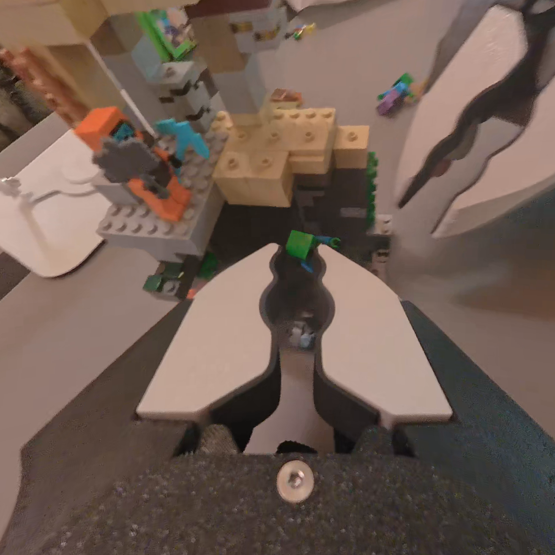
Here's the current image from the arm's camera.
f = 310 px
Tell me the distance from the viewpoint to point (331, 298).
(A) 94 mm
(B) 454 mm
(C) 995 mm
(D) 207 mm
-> A
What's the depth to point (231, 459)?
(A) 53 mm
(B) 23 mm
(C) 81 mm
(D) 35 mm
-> A
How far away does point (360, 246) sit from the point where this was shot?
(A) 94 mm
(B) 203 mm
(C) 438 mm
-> B
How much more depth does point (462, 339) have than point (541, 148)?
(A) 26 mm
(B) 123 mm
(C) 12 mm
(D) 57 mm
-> D
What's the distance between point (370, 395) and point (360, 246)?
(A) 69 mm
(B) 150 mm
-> B
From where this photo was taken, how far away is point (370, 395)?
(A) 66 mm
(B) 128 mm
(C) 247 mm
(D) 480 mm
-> A
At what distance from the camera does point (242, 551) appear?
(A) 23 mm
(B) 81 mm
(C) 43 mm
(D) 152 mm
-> C
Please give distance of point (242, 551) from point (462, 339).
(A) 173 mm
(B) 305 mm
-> A
